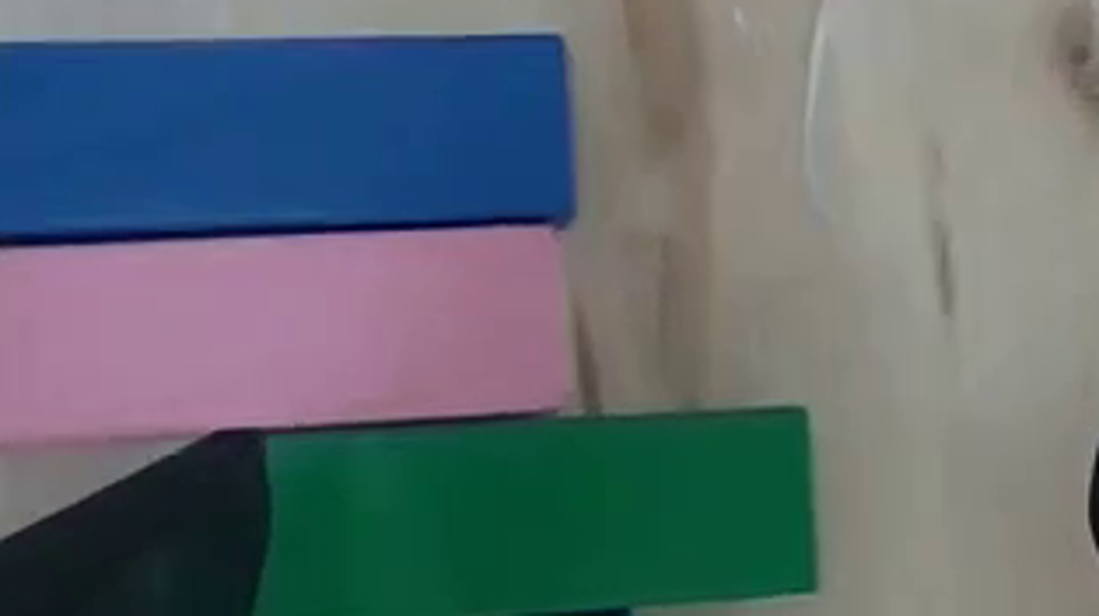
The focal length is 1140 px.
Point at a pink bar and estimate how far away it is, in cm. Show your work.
Location: (180, 337)
Opposite edges: (255, 241), (265, 426)
Size in the image = √((265 - 255)² + (426 - 241)²) = 185 px
Physical size ≈ 2.3 cm
Depth = focal length × physical size / size in the image = 1140 × 2.3 / 185 = 14.2 cm
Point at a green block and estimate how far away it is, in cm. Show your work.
Location: (516, 516)
Opposite edges: (525, 423), (536, 615)
Size in the image = √((536 - 525)² + (615 - 423)²) = 192 px
Physical size ≈ 2.4 cm
Depth = focal length × physical size / size in the image = 1140 × 2.4 / 192 = 14.2 cm
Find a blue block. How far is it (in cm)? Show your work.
Location: (211, 138)
Opposite edges: (270, 39), (273, 228)
Size in the image = √((273 - 270)² + (228 - 39)²) = 189 px
Physical size ≈ 2.4 cm
Depth = focal length × physical size / size in the image = 1140 × 2.4 / 189 = 14.5 cm
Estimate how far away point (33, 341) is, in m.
0.136
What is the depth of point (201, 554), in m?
0.090
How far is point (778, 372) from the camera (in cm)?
16.4
